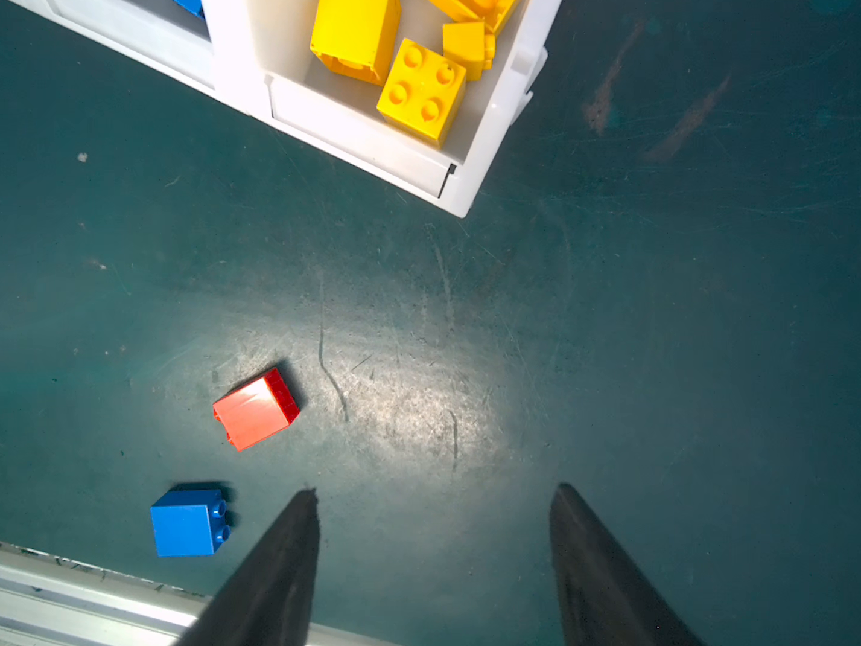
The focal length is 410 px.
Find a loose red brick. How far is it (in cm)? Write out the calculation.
Position in the image: (255, 410)
Opposite edges: (225, 429), (289, 392)
Apparent span = sqrt((289 - 225)^2 + (429 - 392)^2) = 74 px
True span: about 4.3 cm
Depth = focal length * true span / apparent span = 410 * 4.3 / 74 = 23.8 cm
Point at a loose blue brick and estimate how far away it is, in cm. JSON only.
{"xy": [186, 522], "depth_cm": 25.3}
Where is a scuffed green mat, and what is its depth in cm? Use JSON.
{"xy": [723, 320], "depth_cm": 23.1}
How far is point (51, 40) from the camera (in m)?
0.24
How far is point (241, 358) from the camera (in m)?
0.25
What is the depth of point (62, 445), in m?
0.27
